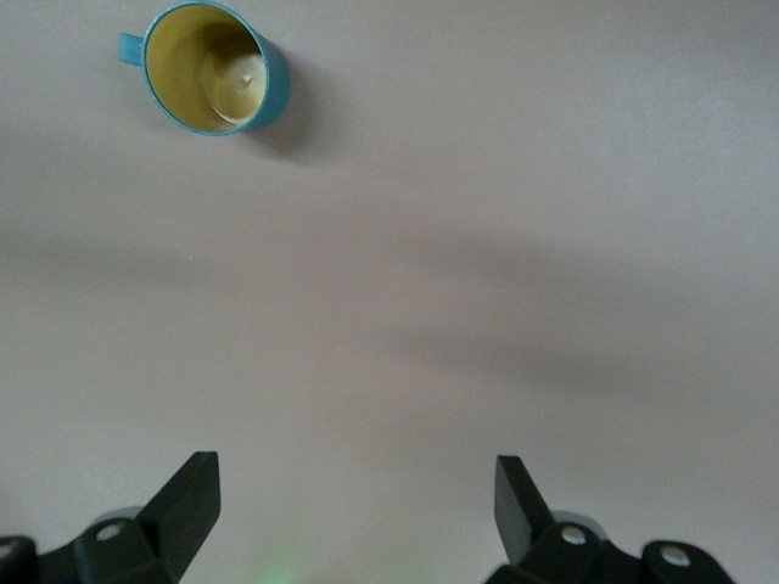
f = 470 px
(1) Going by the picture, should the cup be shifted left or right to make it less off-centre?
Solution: right
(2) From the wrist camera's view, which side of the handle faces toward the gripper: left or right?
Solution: right
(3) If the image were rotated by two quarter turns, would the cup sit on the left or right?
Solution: right
